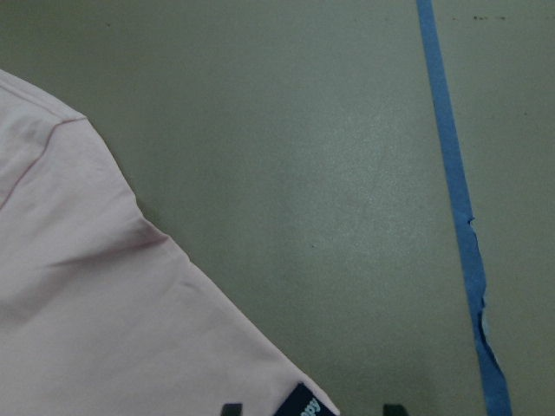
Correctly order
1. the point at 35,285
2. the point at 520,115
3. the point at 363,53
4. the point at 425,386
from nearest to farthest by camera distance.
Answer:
1. the point at 425,386
2. the point at 35,285
3. the point at 520,115
4. the point at 363,53

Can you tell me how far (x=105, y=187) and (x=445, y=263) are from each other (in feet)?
0.583

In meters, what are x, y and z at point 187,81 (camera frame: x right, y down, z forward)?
(-0.056, -0.078, 0.249)

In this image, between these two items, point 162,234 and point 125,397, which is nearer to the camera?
point 125,397

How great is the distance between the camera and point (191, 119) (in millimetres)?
235

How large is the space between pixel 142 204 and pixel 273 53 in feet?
0.418

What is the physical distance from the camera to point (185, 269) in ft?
0.634

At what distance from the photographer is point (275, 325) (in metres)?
0.180

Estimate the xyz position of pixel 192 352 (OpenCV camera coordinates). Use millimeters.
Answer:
(-38, 64, 176)

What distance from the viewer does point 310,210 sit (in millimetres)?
205

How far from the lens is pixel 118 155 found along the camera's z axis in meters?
0.225

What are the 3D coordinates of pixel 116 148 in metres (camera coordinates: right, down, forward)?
(-0.092, -0.033, 0.228)

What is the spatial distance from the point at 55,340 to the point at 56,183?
3.30 inches

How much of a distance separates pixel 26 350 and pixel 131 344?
4.7 cm

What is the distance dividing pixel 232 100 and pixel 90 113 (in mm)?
86

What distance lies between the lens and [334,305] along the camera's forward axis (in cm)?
18.3

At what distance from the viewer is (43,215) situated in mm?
209

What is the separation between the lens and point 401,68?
0.247 metres

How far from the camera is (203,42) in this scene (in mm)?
264

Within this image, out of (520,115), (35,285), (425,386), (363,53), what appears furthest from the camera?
(363,53)

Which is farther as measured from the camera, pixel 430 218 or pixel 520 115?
pixel 520 115

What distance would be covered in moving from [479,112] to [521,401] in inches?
5.92

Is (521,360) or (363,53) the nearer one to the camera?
(521,360)
